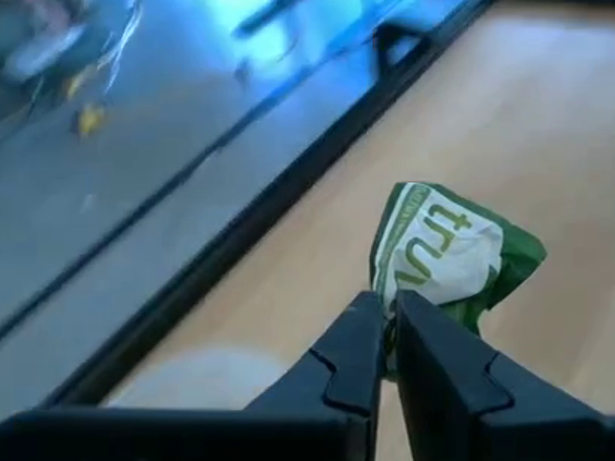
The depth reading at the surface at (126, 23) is 3.33 metres.
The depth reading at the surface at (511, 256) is 0.12 metres.
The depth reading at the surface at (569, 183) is 0.36 metres.
